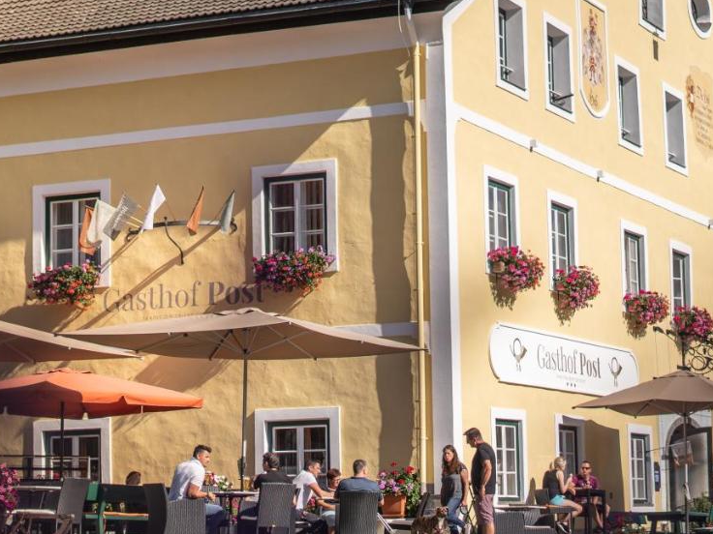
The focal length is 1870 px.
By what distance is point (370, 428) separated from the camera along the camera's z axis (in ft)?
68.2

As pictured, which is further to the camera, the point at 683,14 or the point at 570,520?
the point at 683,14

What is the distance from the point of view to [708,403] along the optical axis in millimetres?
22816

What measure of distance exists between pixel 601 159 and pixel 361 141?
16.6 ft

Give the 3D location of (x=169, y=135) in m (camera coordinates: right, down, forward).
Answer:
(-2.18, -1.53, 21.79)

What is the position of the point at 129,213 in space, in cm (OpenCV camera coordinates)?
(-263, -62, 2166)

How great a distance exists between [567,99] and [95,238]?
21.0ft

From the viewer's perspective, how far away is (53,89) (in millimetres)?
22462

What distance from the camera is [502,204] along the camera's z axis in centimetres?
2215

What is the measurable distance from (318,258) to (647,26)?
8285mm

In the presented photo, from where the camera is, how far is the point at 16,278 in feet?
59.4

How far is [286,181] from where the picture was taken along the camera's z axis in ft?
70.1

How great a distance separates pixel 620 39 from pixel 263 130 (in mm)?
6614

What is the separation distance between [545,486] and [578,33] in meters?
6.05

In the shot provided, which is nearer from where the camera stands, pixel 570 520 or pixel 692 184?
pixel 570 520

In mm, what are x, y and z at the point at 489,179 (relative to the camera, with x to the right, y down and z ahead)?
(1544, -1016, 21676)

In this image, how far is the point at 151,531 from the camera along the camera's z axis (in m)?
17.5

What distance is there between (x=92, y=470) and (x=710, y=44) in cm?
1268

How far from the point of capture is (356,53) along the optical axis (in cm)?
2093

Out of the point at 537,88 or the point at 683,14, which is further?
the point at 683,14

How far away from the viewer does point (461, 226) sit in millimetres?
20744
